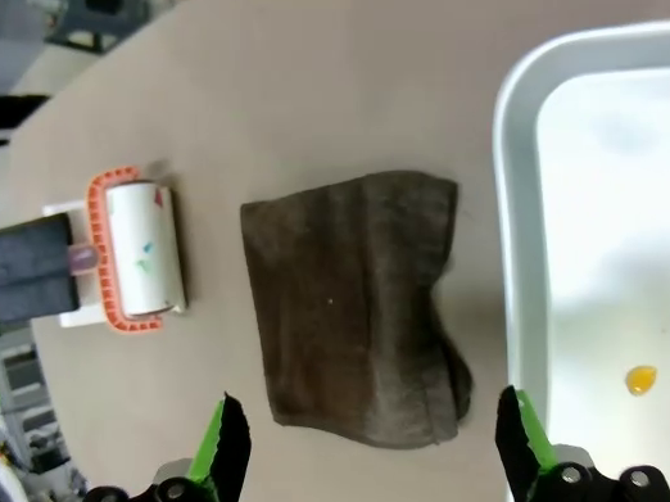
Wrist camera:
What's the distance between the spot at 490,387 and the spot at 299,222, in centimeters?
It comes to 15.4 cm.
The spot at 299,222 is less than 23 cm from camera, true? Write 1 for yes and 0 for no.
0
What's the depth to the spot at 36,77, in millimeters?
I'd estimate 2200 mm.
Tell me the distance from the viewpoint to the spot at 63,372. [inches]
The depth is 24.3 in.
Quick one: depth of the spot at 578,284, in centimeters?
The spot at 578,284 sits about 21.4 cm away.
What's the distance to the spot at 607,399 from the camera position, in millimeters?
Estimated at 209 mm.
